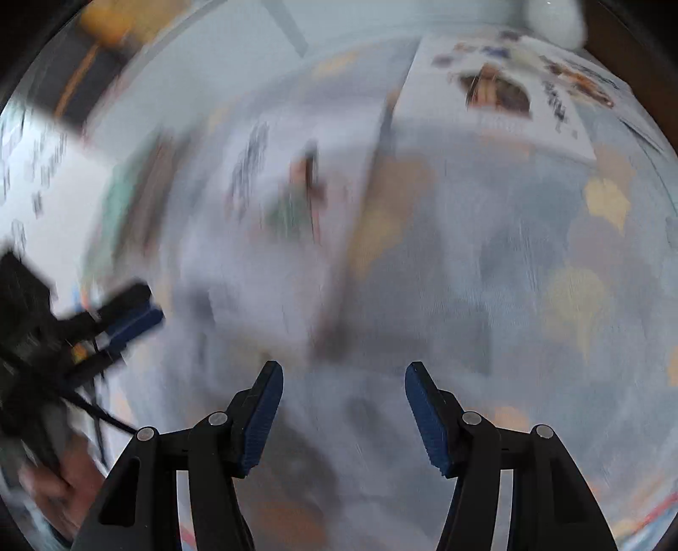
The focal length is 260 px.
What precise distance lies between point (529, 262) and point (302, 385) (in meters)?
0.145

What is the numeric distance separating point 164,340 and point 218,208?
0.128 meters

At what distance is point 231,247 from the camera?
18.5 cm

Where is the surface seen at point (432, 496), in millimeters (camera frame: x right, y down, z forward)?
(51, 108, 107)

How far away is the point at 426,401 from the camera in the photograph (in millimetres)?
84

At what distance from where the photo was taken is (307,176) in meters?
0.173

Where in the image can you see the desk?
[529,271]

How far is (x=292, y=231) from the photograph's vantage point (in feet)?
0.548

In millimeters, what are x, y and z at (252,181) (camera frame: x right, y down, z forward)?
(-73, -97, 193)

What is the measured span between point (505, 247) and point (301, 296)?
4.78 inches

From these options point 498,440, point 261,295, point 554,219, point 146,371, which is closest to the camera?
point 498,440

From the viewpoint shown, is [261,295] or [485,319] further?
[261,295]

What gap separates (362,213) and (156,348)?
0.216 m

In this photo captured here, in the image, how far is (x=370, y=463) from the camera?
0.401ft

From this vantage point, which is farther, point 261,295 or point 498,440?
point 261,295

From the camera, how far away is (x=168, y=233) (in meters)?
0.226

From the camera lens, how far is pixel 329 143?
0.173m

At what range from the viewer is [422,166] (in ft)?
0.475
